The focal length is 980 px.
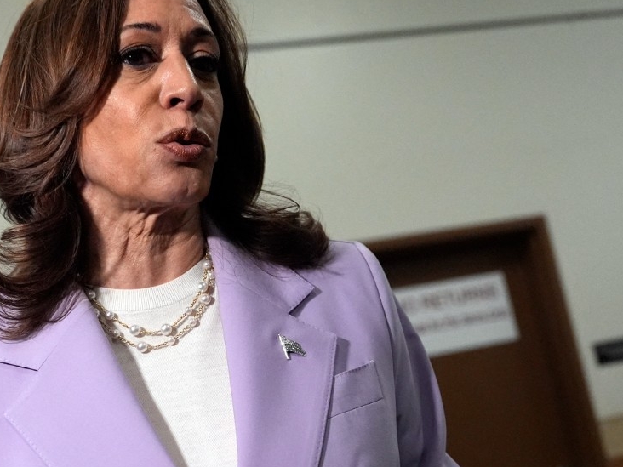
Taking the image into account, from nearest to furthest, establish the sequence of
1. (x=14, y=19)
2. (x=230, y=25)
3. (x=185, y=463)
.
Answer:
(x=185, y=463) → (x=230, y=25) → (x=14, y=19)

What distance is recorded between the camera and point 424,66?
4.74 m

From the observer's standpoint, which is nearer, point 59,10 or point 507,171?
point 59,10

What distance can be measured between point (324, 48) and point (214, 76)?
10.9 feet

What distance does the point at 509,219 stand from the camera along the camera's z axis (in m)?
4.74

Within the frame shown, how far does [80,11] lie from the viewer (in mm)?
1249

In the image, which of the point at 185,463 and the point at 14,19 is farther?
the point at 14,19

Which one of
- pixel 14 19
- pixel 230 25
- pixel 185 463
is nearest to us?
pixel 185 463

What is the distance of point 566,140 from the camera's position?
492cm

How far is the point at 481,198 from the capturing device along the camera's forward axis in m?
4.72

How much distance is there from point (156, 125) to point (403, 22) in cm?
373

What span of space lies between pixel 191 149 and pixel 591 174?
4.01 metres

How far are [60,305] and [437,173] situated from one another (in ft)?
11.6

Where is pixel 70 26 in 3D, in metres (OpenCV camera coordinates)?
(-0.31, -0.27, 1.26)

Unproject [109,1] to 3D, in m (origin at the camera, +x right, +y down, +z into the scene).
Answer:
(-0.26, -0.30, 1.26)

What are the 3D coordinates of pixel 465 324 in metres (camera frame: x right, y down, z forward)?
(0.72, 0.43, 4.74)

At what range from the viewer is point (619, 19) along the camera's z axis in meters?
5.16

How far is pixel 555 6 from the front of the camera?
16.6ft

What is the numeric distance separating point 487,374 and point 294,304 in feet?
11.7

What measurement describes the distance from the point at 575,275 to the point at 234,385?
388 cm

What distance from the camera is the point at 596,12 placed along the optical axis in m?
5.13

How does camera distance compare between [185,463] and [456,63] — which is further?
[456,63]

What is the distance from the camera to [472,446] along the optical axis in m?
4.60
